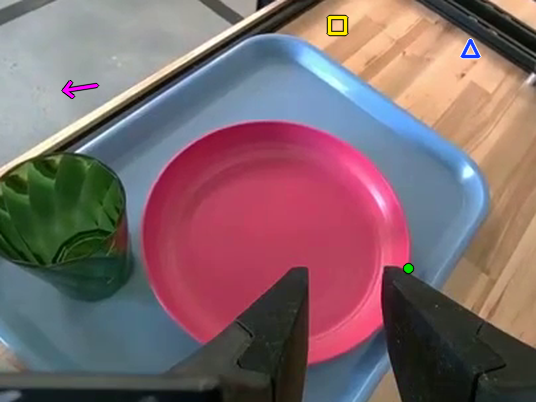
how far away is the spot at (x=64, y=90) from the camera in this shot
Depth: 1.581 meters.
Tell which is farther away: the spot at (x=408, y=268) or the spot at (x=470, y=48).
Farther: the spot at (x=470, y=48)
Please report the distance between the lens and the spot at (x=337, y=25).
Approximately 0.618 meters.
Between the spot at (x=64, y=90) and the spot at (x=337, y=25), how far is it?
My estimate is 1.262 meters.
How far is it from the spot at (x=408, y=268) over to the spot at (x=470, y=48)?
They're about 0.400 meters apart.
